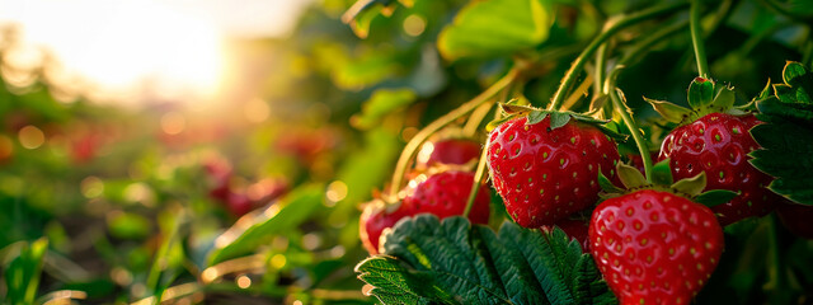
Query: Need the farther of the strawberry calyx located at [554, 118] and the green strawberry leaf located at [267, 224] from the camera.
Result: green strawberry leaf
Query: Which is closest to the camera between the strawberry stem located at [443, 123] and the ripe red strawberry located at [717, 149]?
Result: ripe red strawberry
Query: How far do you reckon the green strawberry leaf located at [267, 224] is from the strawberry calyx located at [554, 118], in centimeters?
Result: 13.3
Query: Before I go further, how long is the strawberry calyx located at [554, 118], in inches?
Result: 1.3
